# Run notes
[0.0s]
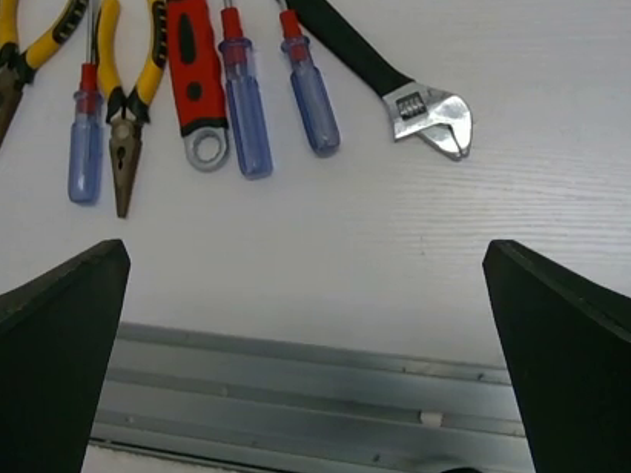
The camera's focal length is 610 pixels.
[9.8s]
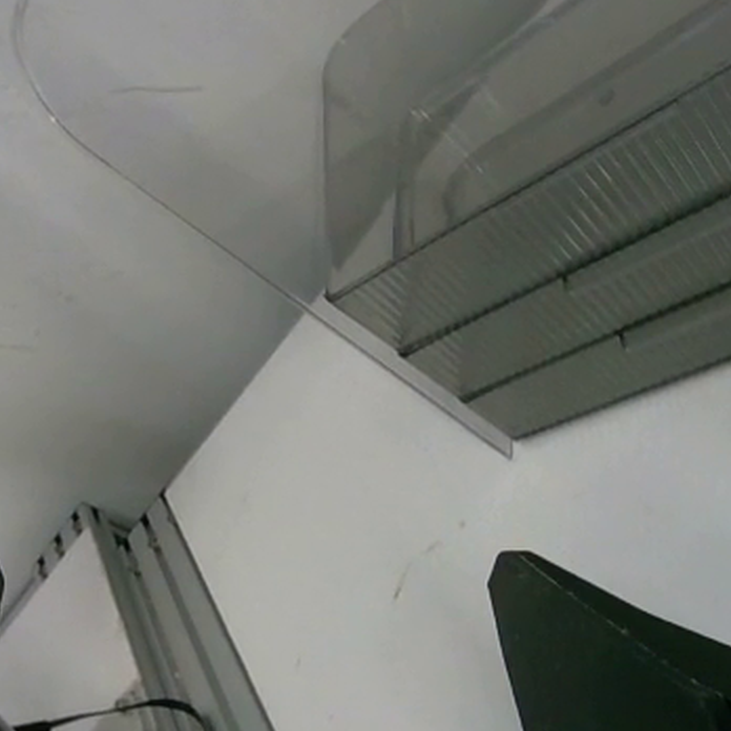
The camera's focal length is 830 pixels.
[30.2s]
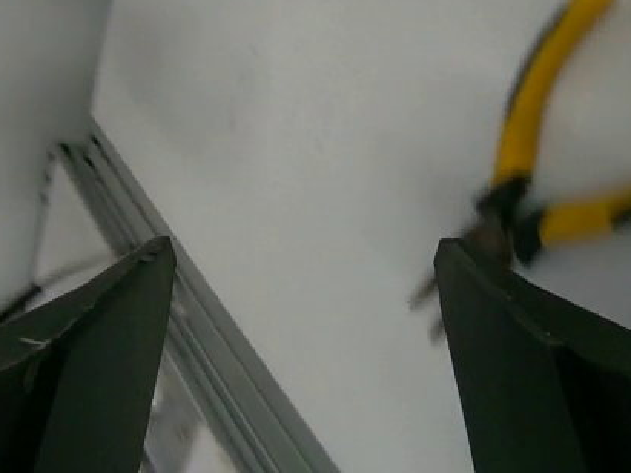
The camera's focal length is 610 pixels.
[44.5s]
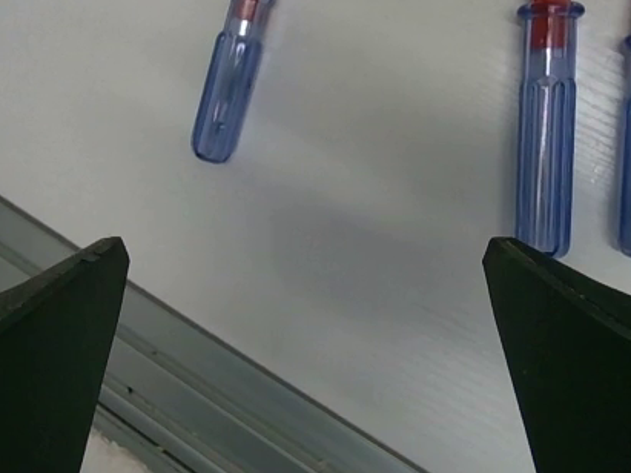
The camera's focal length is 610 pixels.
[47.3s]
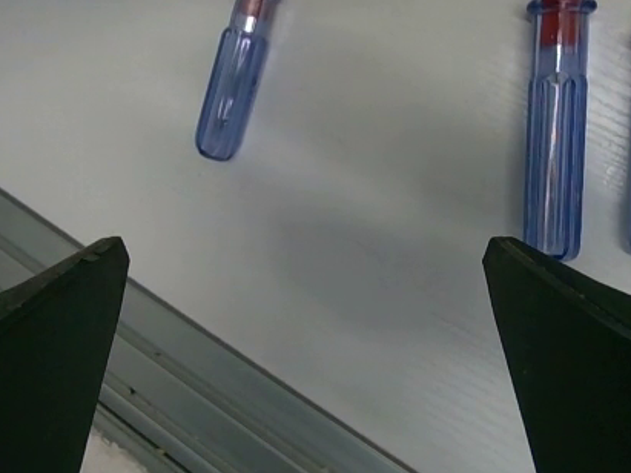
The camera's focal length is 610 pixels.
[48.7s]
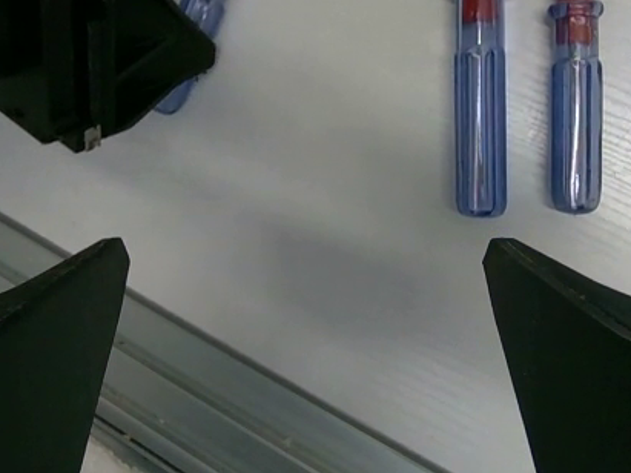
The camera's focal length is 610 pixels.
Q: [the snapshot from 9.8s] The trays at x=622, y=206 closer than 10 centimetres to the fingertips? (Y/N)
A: N
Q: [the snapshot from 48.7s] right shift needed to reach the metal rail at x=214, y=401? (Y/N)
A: N
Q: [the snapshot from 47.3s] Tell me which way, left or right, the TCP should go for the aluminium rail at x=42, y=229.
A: Should be left.
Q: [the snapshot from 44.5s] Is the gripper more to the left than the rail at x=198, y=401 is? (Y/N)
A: N
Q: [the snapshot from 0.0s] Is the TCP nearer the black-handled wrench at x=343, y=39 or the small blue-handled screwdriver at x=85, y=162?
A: Go with the black-handled wrench.
